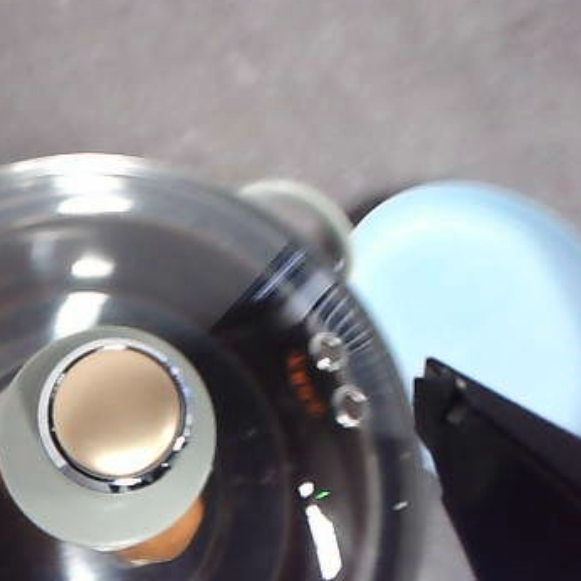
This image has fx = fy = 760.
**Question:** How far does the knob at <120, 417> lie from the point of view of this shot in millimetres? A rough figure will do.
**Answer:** about 229 mm

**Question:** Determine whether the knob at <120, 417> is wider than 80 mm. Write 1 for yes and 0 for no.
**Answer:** 0

